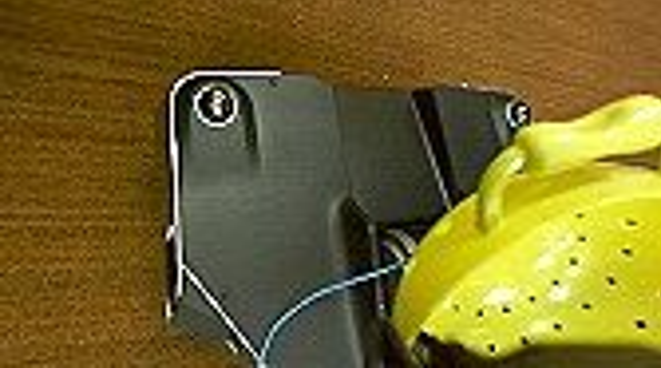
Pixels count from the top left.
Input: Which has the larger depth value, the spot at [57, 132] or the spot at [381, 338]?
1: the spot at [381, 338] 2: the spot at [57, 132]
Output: 2
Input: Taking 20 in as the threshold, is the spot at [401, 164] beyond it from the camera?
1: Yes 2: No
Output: 1
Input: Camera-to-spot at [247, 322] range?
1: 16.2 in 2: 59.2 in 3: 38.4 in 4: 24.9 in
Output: 1
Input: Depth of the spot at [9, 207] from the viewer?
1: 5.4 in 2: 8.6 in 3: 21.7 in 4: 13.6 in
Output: 3
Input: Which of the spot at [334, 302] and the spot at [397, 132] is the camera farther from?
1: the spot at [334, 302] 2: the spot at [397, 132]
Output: 2
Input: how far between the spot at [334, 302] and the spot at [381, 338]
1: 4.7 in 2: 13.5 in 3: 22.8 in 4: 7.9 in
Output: 2
